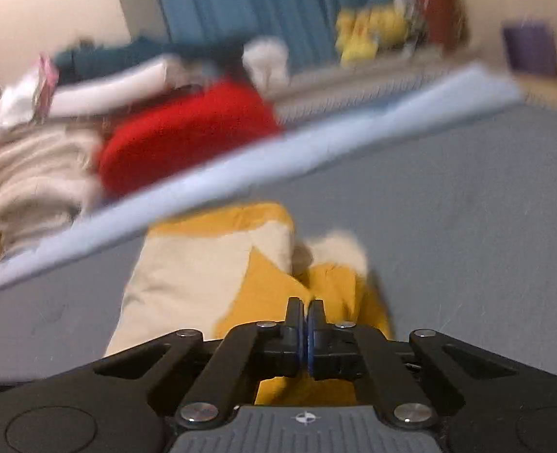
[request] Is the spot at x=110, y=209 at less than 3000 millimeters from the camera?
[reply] Yes.
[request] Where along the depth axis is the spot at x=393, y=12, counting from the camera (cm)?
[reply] ~141.2 centimeters.
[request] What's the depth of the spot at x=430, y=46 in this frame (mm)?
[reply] ~1437 millimeters.
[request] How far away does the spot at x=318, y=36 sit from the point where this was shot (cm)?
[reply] ~201.4 centimeters.
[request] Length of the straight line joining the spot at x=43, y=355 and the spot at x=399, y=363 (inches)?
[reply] ~27.8 inches.
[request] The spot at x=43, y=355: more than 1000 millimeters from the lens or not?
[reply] No.
